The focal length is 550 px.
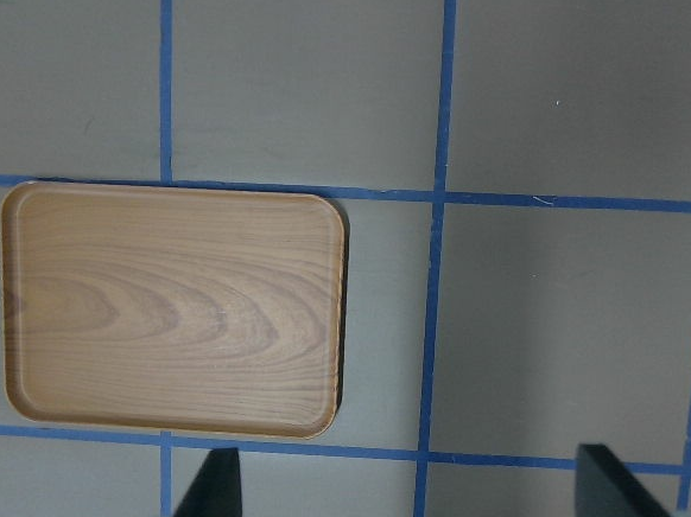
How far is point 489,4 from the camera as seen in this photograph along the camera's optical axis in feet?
1.520

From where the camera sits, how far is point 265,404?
1.686ft

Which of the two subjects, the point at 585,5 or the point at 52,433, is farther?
the point at 52,433

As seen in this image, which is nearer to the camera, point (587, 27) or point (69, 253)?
point (587, 27)

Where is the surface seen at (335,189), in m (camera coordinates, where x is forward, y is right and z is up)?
(0.489, -0.009, 0.062)

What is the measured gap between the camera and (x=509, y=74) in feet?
1.536

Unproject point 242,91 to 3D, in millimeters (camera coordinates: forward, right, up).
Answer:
(486, -90, 146)

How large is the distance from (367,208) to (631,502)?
389mm

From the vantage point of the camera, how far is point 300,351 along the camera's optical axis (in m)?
0.506

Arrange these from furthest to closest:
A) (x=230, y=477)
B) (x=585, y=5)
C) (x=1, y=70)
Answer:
(x=1, y=70), (x=585, y=5), (x=230, y=477)

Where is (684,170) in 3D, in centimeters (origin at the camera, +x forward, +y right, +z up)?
(46.6, 29.2, 7.6)

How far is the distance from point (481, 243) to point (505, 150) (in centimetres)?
8.4

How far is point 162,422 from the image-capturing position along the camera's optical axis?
0.523 metres

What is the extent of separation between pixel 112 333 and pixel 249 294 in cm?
13.5

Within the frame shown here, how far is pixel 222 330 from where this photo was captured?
0.509m

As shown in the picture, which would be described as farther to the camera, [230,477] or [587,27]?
[587,27]

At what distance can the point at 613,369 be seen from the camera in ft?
1.604

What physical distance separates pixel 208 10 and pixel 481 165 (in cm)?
27.2

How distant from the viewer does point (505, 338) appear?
0.493m

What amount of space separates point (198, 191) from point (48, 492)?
332mm

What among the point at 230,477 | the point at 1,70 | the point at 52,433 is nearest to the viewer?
the point at 230,477

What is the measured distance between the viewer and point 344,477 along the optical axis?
1.699 ft

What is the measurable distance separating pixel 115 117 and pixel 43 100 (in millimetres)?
67
